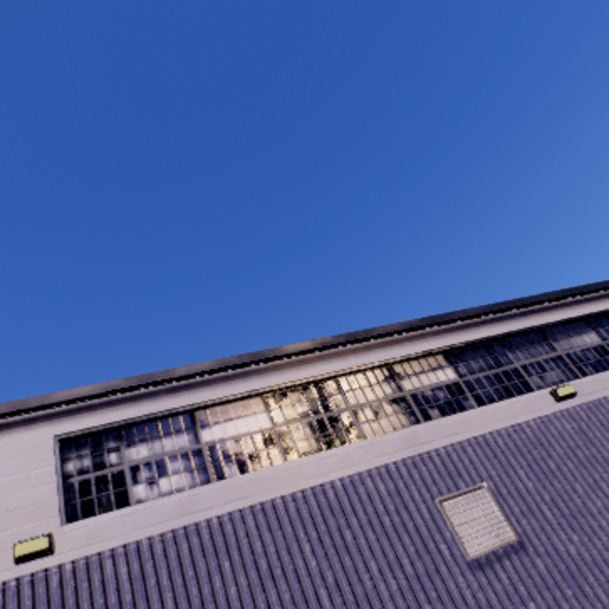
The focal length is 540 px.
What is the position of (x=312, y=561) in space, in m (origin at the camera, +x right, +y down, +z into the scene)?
(0.13, 3.73, 7.63)

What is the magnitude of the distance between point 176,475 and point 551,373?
25.2ft

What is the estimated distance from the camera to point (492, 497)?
8.67 m

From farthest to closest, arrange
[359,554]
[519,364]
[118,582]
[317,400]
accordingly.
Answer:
[519,364] > [317,400] > [359,554] > [118,582]

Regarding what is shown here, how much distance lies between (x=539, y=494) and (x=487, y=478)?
90 centimetres

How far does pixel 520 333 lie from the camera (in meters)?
11.7

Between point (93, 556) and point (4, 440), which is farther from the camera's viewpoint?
point (4, 440)

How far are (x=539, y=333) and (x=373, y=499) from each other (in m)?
5.88

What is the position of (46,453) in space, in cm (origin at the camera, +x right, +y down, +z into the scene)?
(-393, 232, 821)

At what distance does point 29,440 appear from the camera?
832 centimetres

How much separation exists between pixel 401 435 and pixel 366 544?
206 cm

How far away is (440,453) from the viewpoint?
360 inches

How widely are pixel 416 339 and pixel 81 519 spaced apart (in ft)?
22.4

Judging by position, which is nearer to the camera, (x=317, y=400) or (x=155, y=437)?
(x=155, y=437)

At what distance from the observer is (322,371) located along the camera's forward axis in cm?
1004

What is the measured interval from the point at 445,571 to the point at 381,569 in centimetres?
97

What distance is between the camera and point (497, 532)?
828 centimetres

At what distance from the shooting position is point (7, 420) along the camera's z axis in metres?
8.51

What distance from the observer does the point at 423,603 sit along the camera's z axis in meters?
7.43

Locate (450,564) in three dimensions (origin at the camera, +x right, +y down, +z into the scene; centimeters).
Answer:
(218, 391, 786)

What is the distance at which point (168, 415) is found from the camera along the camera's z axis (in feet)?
29.8

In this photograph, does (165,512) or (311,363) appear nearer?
(165,512)

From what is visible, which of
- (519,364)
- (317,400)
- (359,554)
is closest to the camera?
(359,554)
